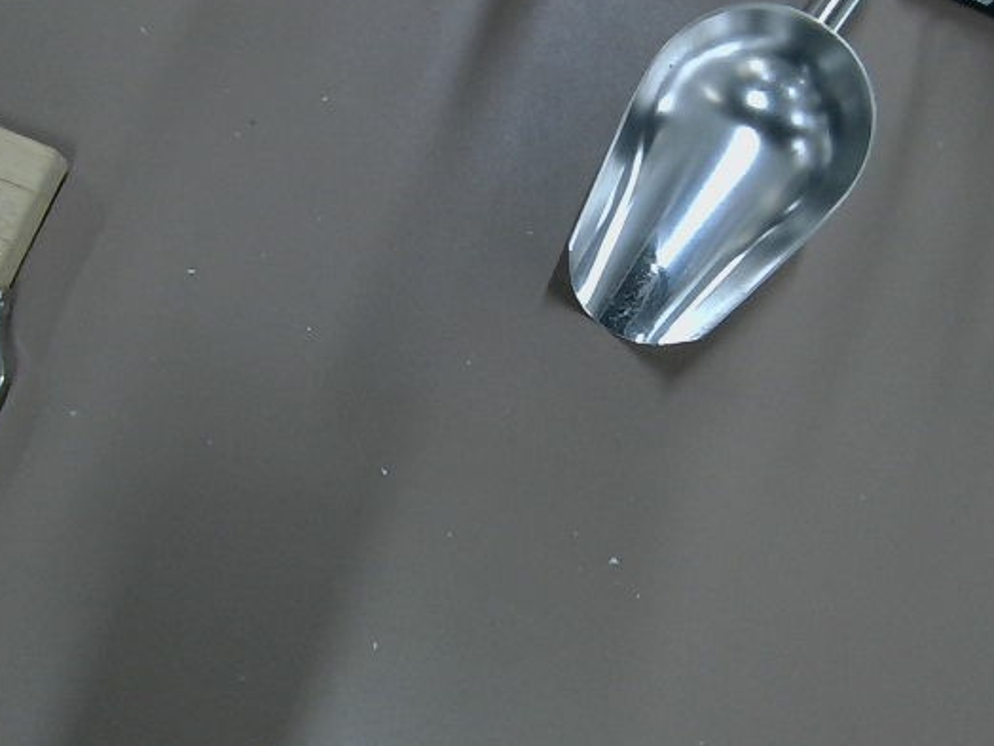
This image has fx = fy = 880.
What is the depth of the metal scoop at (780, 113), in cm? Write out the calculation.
Physical size ≈ 9.6 cm
Opposite edges: (664, 43), (865, 165)
Apparent size = √((865 − 664)² + (165 − 43)²) = 235 px
Distance = focal length × physical size / apparent size = 880 × 9.6 / 235 = 35.9 cm
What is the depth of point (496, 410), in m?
0.38
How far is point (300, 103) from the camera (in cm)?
39.1
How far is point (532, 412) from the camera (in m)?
0.38
